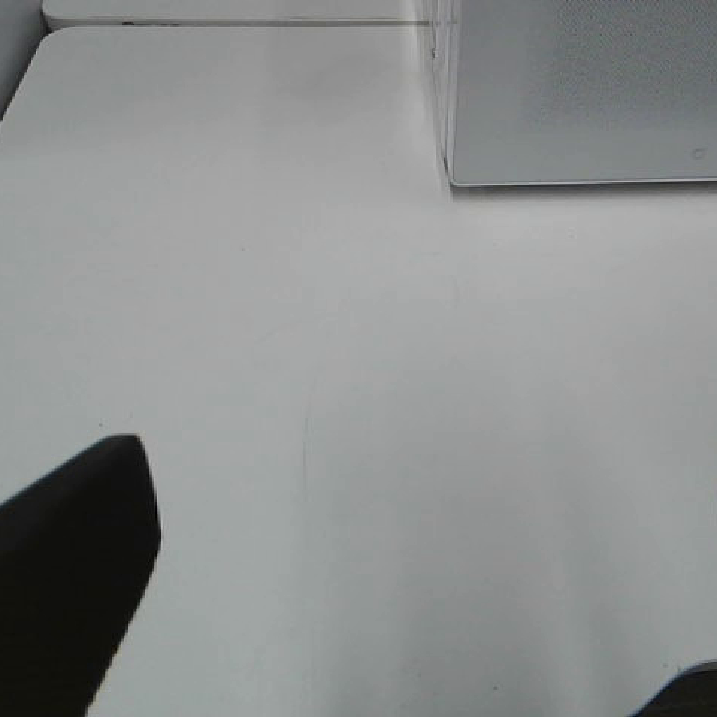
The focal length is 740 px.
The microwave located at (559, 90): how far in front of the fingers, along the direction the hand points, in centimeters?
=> Around 38.8 cm forward.
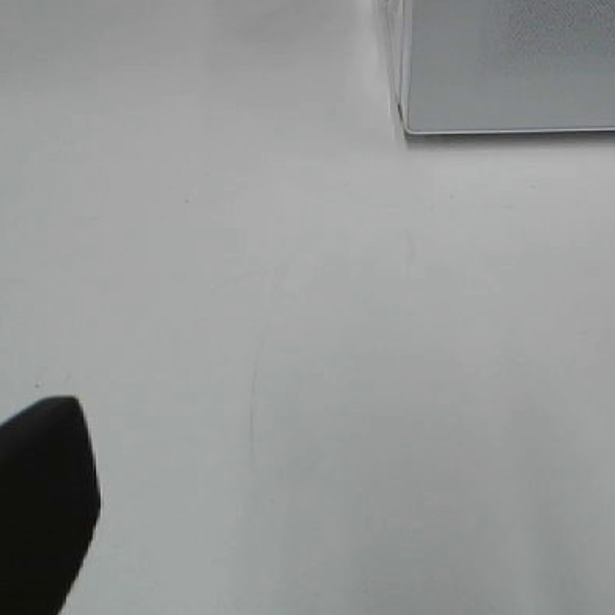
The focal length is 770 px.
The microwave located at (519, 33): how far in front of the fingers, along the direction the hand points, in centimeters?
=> Around 38.9 cm forward.
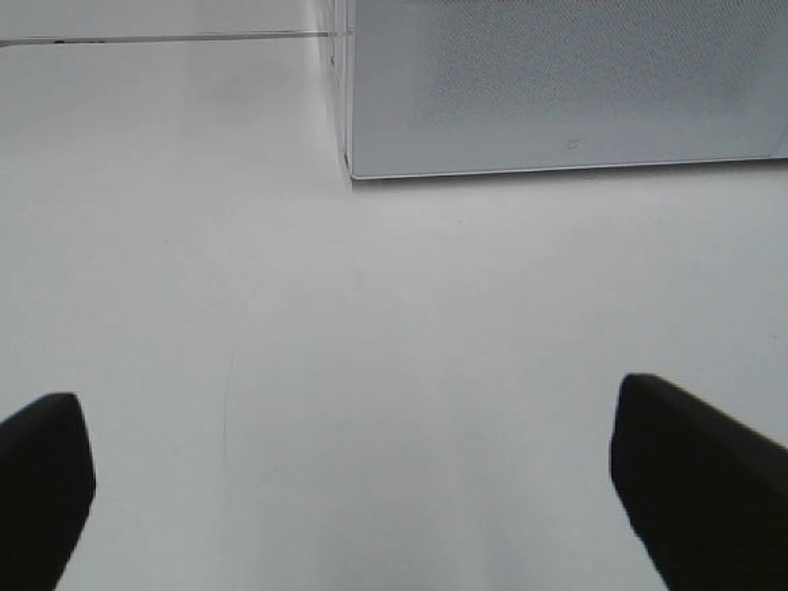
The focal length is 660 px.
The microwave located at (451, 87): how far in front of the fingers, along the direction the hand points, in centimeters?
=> Around 39.8 cm forward.
